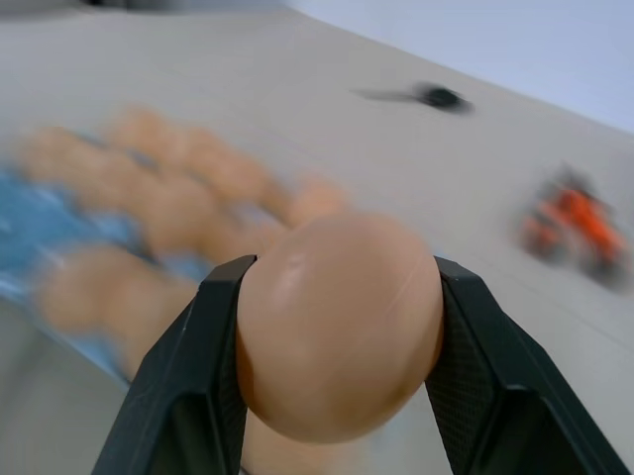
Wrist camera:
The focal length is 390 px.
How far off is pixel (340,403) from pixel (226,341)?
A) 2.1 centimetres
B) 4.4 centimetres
A) 2.1 centimetres
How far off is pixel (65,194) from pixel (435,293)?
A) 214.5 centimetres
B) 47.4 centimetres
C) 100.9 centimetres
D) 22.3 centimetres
D) 22.3 centimetres
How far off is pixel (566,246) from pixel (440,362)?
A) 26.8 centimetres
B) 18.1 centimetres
A) 26.8 centimetres
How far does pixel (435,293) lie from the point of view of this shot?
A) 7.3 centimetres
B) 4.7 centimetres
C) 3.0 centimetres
A) 7.3 centimetres
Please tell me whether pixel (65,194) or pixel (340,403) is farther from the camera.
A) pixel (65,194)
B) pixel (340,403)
A) pixel (65,194)
